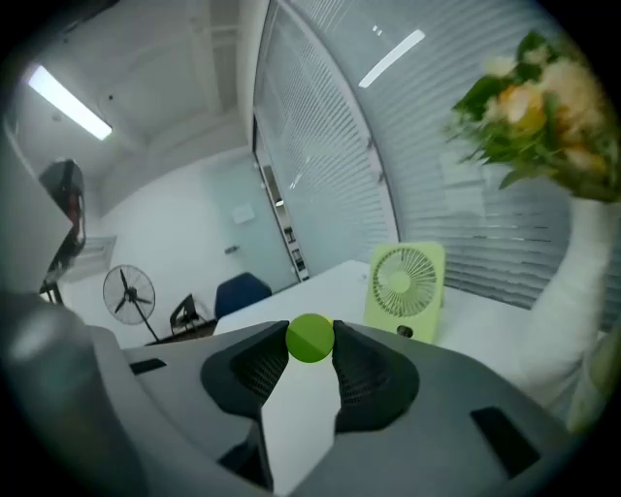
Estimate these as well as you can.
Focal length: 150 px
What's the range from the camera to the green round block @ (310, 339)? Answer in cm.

The camera is 9cm from the green round block @ (310, 339).

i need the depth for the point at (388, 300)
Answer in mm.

Roughly 231mm.

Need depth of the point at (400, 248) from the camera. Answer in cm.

I'd estimate 23cm.

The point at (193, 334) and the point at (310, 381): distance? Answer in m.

Close to 2.68m.

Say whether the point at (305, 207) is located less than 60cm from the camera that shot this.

Nope.

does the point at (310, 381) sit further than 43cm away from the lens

Nope.

